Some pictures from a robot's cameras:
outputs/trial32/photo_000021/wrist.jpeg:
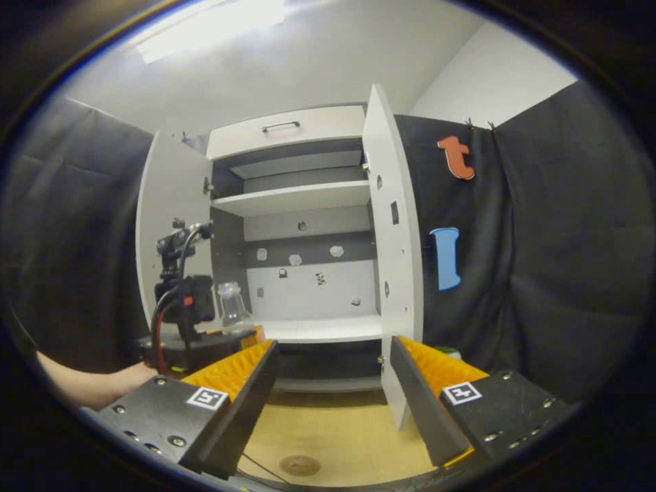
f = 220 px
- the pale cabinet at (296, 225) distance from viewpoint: 32.2in
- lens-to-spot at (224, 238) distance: 25.7in
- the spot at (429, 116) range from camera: 67.7in
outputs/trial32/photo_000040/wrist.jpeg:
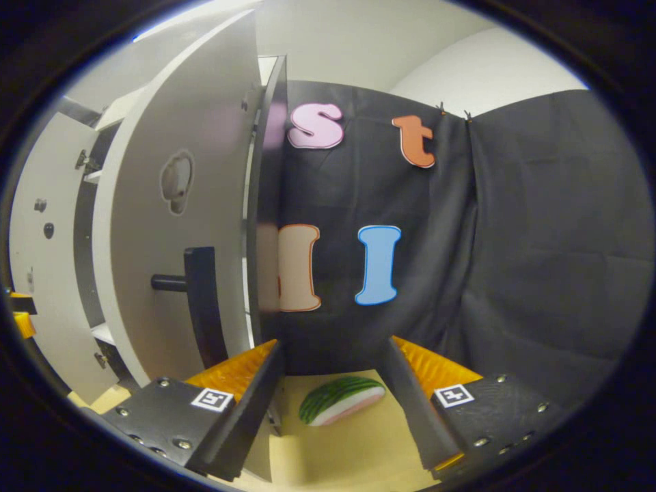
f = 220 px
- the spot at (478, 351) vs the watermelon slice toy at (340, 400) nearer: the watermelon slice toy at (340, 400)
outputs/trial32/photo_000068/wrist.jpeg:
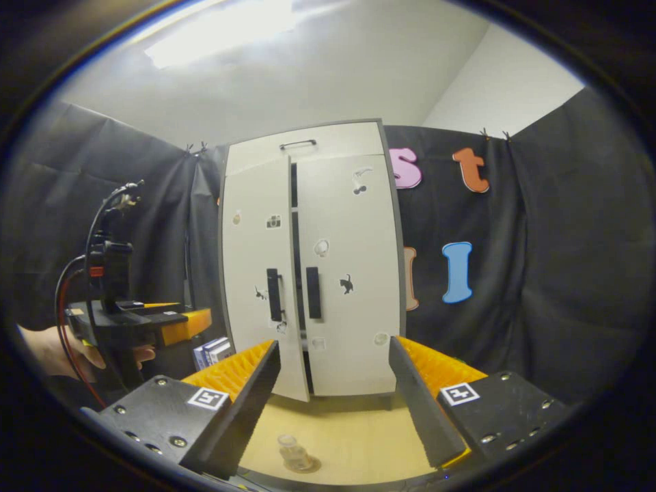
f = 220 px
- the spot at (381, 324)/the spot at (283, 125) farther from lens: the spot at (283, 125)
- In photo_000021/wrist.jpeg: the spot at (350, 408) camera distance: 21.4in
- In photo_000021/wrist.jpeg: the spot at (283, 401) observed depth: 22.8in
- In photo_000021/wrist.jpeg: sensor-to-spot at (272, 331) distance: 24.3in
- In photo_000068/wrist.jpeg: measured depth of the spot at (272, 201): 20.9in
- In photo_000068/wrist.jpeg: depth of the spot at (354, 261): 21.3in
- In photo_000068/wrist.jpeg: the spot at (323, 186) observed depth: 21.9in
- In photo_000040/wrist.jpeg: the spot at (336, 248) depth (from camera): 28.0in
